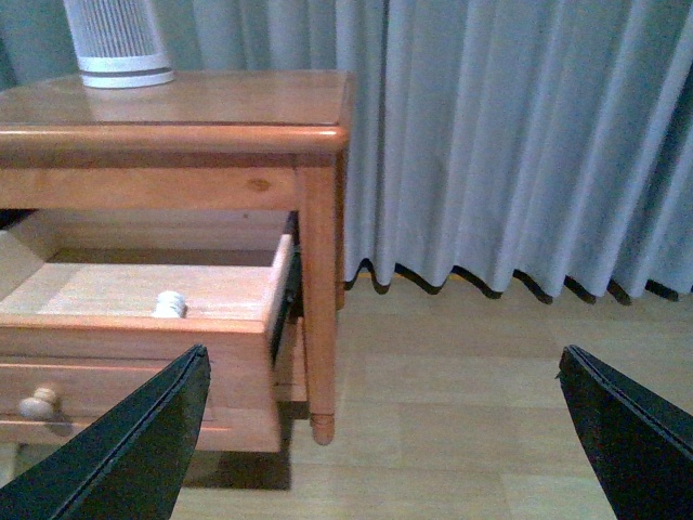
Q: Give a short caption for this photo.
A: Wooden cabinet beside a curtain
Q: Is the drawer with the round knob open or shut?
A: The drawer is pulled open.
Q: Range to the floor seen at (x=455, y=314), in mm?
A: about 981 millimetres
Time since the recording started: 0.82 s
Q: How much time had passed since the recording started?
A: 0.82 s
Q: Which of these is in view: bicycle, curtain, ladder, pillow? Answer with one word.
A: Curtain
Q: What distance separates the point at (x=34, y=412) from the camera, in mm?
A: about 350 millimetres
